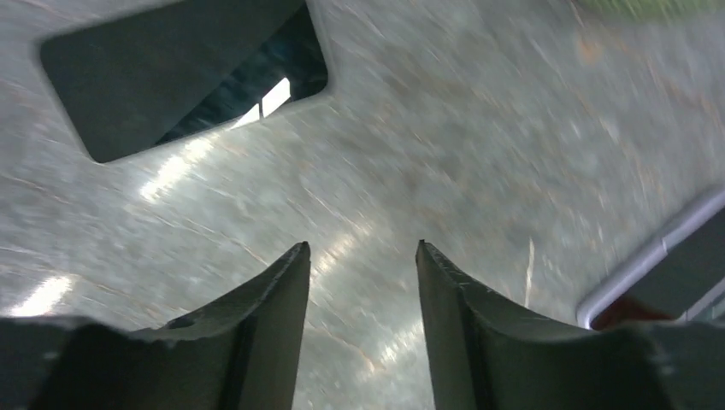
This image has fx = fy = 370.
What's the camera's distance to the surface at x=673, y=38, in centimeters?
24.6 cm
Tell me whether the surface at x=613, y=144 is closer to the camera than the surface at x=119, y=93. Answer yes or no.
no
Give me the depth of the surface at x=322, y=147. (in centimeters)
23.1 cm
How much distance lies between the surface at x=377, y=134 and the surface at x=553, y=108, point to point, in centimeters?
12.1 cm
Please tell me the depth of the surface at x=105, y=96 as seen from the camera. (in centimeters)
20.4 cm
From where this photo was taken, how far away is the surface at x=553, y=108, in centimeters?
24.7 cm
